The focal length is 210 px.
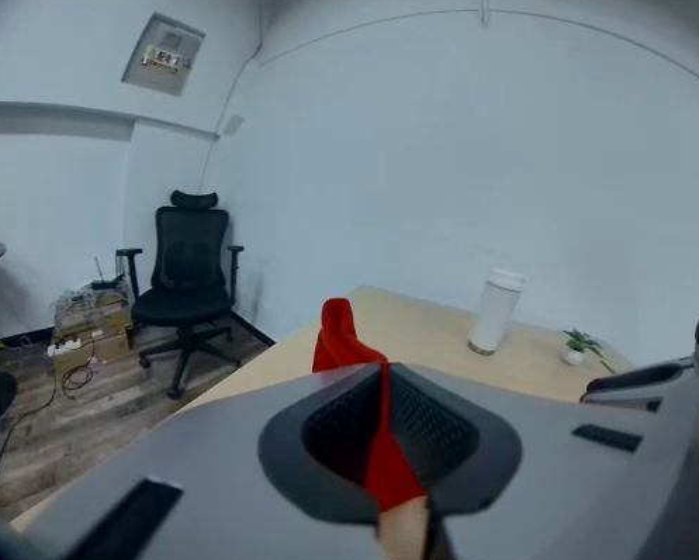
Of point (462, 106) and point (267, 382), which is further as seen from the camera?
point (462, 106)

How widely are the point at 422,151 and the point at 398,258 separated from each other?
0.465 m

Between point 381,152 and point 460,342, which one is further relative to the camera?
point 381,152

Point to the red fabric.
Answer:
(384,459)

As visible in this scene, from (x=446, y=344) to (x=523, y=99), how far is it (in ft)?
3.076

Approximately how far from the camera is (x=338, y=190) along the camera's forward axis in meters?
0.987

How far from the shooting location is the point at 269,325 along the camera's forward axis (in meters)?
1.459

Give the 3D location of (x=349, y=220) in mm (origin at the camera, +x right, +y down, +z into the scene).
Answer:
(-3, -283, 983)

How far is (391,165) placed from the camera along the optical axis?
0.823 meters

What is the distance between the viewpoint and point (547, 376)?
33.0 cm

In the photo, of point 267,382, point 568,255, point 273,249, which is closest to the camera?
point 267,382

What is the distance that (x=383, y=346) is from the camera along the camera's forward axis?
426 millimetres

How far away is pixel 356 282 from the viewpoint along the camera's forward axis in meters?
1.026

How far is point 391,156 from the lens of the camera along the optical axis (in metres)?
0.815

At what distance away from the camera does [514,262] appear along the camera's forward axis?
2.102ft

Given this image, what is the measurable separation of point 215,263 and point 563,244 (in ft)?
6.097

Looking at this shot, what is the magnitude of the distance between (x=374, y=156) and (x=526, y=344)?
3.031 ft

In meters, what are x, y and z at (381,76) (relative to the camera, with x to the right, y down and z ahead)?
(0.122, -0.967, 0.750)
